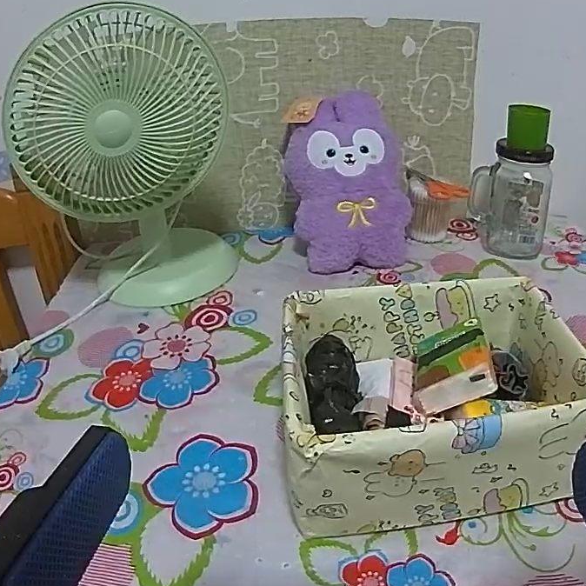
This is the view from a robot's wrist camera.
Prompt: If the green cap at (527, 123) were shoved sideways into the purple plush toy, which side of the green cap at (527, 123) would take the hit, left or right, as the camera sees it?
1: left
2: right
Response: 1: left

Prompt: Picture this frame reflected across its vertical center line. On which side of the purple plush toy, right or left, does the green cap at (527, 123) land?
1: right
2: left
Response: 2: left

